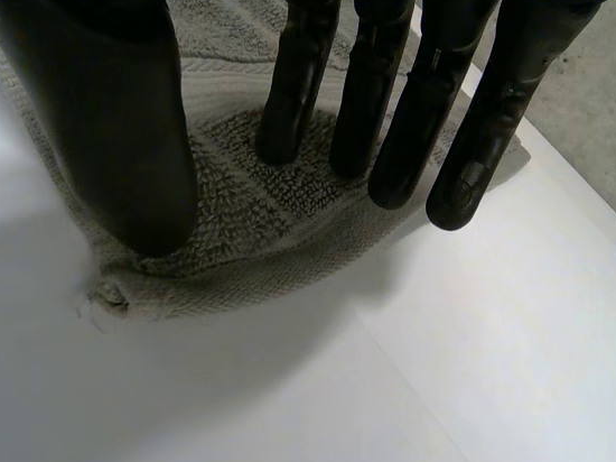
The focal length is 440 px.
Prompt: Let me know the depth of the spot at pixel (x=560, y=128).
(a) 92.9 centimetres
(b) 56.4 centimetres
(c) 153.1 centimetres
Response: b

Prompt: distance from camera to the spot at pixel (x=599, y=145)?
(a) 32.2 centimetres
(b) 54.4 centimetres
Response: b

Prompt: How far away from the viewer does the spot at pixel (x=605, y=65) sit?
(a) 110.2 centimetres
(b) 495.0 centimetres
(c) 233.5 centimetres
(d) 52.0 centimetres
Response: d

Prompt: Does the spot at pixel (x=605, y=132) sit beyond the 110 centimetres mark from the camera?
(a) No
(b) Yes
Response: a

